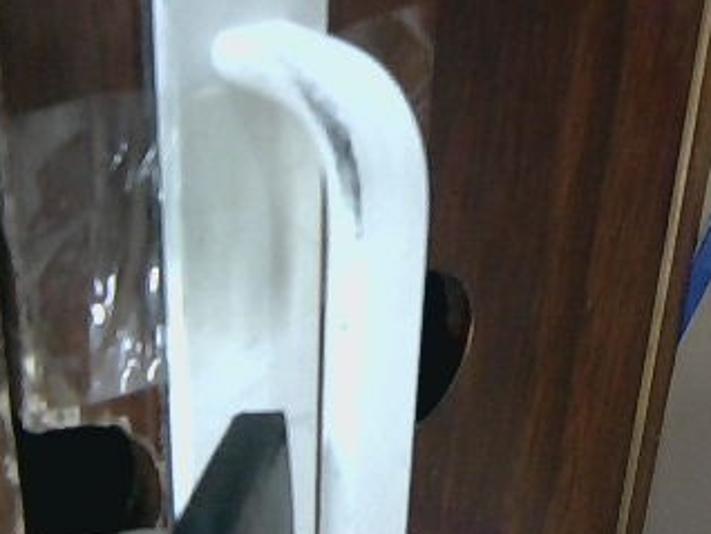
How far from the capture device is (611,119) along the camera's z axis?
238mm

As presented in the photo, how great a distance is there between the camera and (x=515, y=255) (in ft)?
0.765

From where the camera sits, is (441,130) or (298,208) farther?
(441,130)

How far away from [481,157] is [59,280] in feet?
0.299

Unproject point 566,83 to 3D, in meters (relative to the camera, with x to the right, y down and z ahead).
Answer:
(0.045, -0.040, 0.221)

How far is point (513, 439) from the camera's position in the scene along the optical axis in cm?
26.3

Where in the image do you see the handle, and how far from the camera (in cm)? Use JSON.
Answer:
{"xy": [367, 325], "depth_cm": 14.6}

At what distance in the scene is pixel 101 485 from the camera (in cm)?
17.9

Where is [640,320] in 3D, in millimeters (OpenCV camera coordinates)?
(78, 15, 284)

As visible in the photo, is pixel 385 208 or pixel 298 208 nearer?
pixel 385 208

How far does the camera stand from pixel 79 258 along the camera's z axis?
0.153 meters

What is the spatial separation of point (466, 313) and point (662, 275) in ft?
0.267

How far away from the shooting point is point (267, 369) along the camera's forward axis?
0.179m

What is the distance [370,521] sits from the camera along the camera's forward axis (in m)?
0.165

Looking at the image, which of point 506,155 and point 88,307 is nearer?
point 88,307

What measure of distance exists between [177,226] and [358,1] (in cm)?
4.8

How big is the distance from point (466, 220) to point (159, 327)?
74mm

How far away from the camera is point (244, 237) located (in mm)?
165
